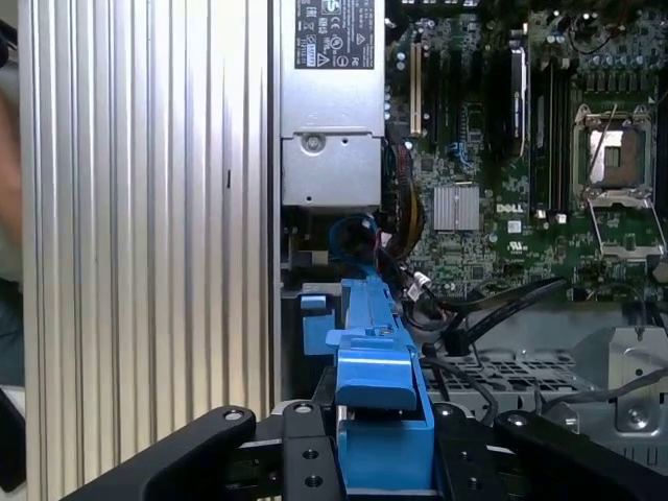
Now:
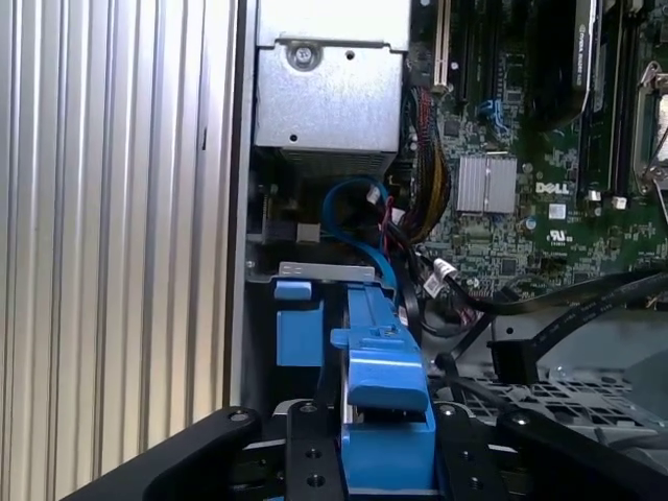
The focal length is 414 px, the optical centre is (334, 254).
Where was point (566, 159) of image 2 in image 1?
[519, 184]
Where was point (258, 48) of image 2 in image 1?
[282, 138]
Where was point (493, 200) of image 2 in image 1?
[462, 221]
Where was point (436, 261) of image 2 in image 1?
[416, 274]
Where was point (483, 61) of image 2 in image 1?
[450, 109]
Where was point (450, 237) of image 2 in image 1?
[430, 251]
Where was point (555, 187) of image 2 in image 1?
[512, 207]
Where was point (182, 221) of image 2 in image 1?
[213, 247]
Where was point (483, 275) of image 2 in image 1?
[458, 279]
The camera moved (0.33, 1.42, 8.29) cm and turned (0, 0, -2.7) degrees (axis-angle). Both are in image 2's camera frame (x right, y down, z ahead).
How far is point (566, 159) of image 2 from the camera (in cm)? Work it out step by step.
Same point in image 1: (519, 184)
Lens distortion: small
Corrected for the turn = (519, 184) rotated by (0, 0, 2.7) degrees = (522, 193)
Parallax in x = 522 - 566 = -44 px
Pixels from centre = 522 - 334 = 188 px
Depth = (focal length * move right - pixels from centre * move ahead) / parallax = (414 * 0.33 - 188 * 8.29) / (-44) = (136.62 - 1558.52) / (-44) = -1421.9 / (-44) = 32.3 cm
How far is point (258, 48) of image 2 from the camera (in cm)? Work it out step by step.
Same point in image 1: (282, 138)
Lens distortion: small
Corrected for the turn = (282, 138) rotated by (0, 0, 2.7) degrees = (288, 136)
Parallax in y = 136 - 48 = 88 px
Pixels from centre = 136 - 254 = -118 px
Depth = (focal length * move down - pixels from centre * move ahead) / parallax = (414 * 1.42 - (-118) * 8.29) / 88 = (587.88 - (-978.22)) / 88 = 1566.1 / 88 = 17.8 cm
